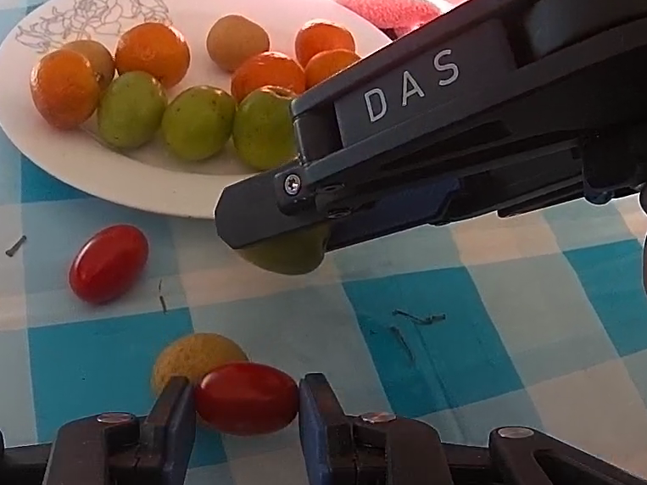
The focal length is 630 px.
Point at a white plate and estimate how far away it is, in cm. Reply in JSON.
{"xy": [145, 178], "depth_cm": 24.1}
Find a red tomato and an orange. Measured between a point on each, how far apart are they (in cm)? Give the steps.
Red tomato: pixel (107, 266), depth ~ 20.8 cm
Orange: pixel (154, 48), depth ~ 27.2 cm
Difference across the image ~ 9.4 cm
Depth difference = 27.2 - 20.8 = 6.4 cm
Straight-line distance = sqrt(difference across the image**2 + depth difference**2) = sqrt(9.4**2 + 6.4**2) = 11.4 cm
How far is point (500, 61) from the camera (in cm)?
9.1
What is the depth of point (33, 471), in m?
0.092
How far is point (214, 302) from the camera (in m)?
0.223
